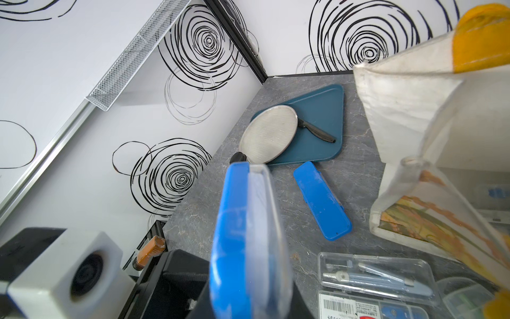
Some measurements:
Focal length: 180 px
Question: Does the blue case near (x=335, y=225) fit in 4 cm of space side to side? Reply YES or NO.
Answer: NO.

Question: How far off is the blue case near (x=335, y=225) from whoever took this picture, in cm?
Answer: Approx. 30.5 cm.

